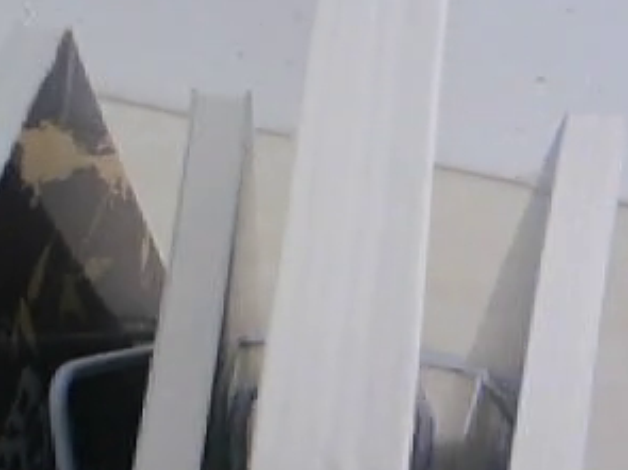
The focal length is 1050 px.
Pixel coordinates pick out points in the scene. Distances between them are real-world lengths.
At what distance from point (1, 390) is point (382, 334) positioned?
12.8 centimetres

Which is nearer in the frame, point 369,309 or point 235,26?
point 369,309

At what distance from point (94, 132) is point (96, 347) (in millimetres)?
55

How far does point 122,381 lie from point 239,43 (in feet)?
0.700

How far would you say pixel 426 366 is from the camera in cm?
39.4

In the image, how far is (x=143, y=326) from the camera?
29.1 centimetres

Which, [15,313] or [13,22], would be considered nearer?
[15,313]

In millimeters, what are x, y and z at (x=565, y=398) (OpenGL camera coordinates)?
(43, -28, -176)

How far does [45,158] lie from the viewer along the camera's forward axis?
21.7 centimetres

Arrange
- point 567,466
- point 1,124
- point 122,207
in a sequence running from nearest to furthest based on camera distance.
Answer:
point 567,466
point 1,124
point 122,207

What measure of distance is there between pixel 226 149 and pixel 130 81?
0.272 m

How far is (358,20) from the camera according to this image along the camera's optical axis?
12.8cm

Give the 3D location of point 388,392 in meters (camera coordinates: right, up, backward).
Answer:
(0.008, -0.016, -0.105)

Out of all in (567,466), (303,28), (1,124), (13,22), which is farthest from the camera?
(13,22)

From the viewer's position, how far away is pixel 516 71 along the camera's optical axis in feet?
1.270

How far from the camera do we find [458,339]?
0.409 meters

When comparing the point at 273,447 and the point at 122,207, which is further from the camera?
the point at 122,207

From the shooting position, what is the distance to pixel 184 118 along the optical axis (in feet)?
1.528

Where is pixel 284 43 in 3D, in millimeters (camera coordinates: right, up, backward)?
(-11, 74, -410)

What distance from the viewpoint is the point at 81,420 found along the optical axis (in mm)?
216

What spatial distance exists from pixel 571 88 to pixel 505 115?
3.2cm

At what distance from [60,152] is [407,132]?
0.122 metres

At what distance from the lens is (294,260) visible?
11.2cm
